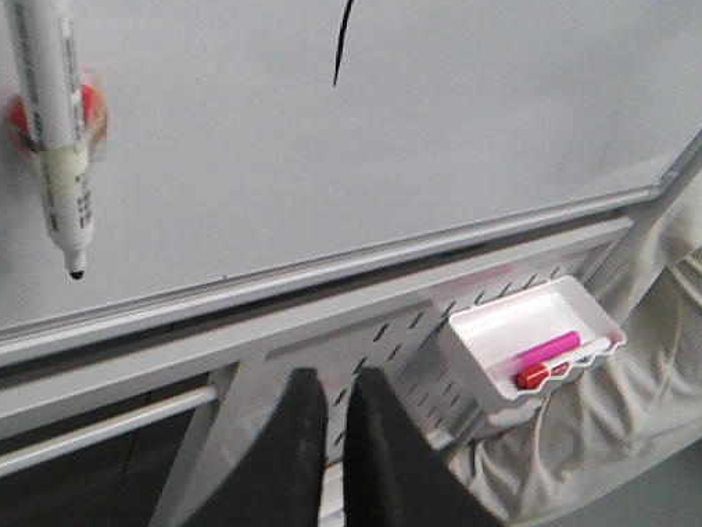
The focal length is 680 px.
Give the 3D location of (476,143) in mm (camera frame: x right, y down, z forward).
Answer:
(71, -68, 383)

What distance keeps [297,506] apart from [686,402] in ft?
2.960

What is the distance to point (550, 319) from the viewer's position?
2.240 feet

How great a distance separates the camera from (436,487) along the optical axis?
0.079 metres

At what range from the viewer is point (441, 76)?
1.034 feet

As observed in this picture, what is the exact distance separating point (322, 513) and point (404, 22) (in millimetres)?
508

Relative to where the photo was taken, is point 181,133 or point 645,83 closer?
point 181,133

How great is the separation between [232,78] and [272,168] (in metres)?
0.057

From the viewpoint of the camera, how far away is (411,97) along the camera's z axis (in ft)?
1.029

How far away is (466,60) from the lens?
0.318 metres

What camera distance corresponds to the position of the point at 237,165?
0.912ft

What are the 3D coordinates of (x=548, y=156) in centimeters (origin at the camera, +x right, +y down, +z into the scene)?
(13.2, -7.2, 45.7)

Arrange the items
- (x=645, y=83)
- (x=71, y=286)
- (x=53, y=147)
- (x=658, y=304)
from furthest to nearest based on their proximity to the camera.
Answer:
(x=658, y=304) → (x=645, y=83) → (x=71, y=286) → (x=53, y=147)

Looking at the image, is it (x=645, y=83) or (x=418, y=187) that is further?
(x=645, y=83)

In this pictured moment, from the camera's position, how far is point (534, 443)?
1.020 m

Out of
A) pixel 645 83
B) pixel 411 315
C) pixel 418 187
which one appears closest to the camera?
pixel 418 187

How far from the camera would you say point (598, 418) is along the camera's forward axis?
924 mm

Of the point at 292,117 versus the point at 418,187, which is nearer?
the point at 292,117

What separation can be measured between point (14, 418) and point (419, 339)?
1.153 feet

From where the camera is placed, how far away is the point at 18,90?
0.650ft

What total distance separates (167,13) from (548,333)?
0.539m

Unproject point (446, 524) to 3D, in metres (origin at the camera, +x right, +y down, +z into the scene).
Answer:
(0.010, 0.027, 0.072)

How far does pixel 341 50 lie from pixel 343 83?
0.017 meters
